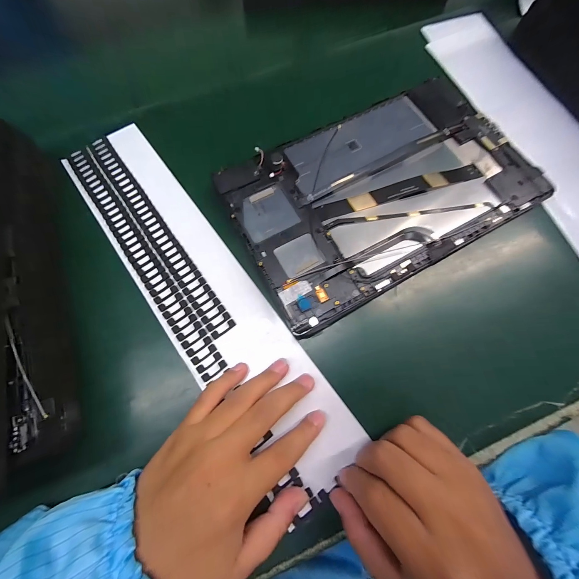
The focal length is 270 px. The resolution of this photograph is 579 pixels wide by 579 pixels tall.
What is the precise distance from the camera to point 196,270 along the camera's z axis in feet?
0.703

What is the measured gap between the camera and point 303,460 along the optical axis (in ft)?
0.582

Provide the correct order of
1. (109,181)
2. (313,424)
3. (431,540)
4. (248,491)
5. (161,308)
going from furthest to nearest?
1. (109,181)
2. (161,308)
3. (313,424)
4. (248,491)
5. (431,540)

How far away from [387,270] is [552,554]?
0.542ft

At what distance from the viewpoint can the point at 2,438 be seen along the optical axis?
0.137 metres

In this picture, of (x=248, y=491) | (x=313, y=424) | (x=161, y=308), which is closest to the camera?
(x=248, y=491)

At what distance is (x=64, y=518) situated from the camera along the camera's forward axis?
0.437ft

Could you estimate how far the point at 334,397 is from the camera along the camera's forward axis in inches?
7.43

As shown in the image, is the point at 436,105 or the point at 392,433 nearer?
the point at 392,433

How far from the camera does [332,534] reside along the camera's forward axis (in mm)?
165

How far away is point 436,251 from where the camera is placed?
20.0cm

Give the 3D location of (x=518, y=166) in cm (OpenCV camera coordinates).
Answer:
(18.8, -10.2, 22.2)

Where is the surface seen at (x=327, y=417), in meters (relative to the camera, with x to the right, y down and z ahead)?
(0.027, 0.088, 0.186)

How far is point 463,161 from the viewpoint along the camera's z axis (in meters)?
0.225

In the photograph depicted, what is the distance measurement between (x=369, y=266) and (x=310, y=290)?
4.7 cm

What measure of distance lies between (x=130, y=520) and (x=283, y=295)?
14.5cm

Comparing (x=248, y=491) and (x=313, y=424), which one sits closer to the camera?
(x=248, y=491)

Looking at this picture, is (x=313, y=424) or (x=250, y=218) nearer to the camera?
(x=313, y=424)

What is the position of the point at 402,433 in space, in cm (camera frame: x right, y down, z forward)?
(6.5, 8.2, 15.4)

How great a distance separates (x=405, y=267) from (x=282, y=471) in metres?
0.155

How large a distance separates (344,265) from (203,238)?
0.385ft

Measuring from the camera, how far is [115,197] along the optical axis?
0.234 meters

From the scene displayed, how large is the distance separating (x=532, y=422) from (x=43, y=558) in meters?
0.282
